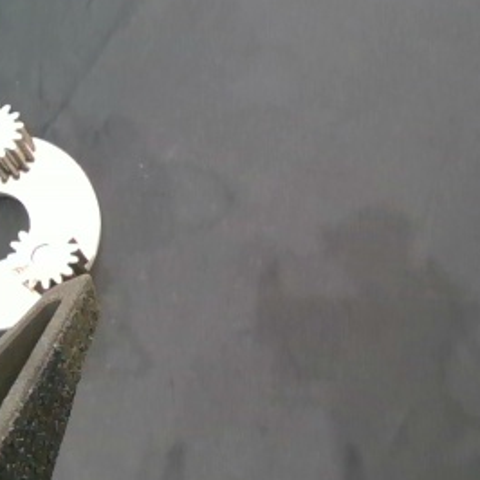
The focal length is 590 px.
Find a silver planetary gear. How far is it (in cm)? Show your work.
Pixel: (47, 264)
Edges: (9, 257), (86, 269)
Size in pixels = sqrt((86 - 9)^2 + (269 - 257)^2) = 78 px
Real size ≈ 5.0 cm
Distance = focal length * real size / size in pixels = 590 * 5.0 / 78 = 37.8 cm
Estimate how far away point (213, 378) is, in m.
0.367
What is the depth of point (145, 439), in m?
0.356
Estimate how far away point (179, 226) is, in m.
0.391
